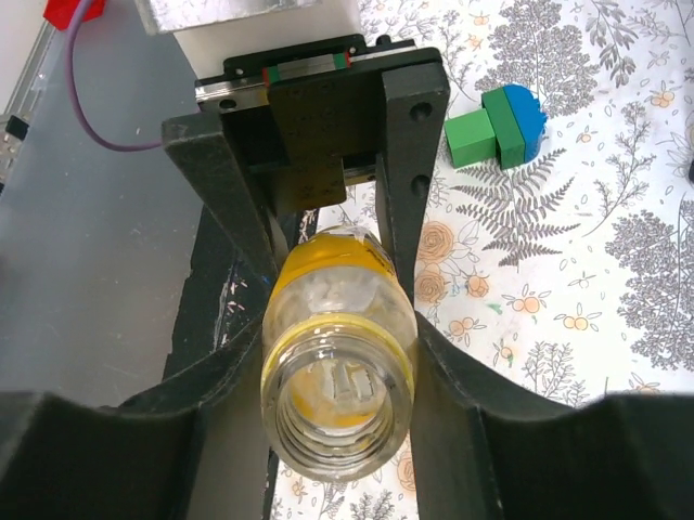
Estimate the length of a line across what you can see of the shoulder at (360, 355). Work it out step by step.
Real span ≈ 3.9 cm
Opposite edges: (264, 355), (415, 355)
Apparent span = 415 − 264 = 151 px
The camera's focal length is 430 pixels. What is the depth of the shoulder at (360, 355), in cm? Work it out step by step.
Depth = focal length × real span ÷ apparent span = 430 × 3.9 ÷ 151 = 11.1 cm
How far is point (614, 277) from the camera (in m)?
0.320
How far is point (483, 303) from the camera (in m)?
0.346
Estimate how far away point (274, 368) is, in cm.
10.2
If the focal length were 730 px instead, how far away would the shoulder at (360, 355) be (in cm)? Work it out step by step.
Depth = focal length × real span ÷ apparent span = 730 × 3.9 ÷ 151 = 18.9 cm
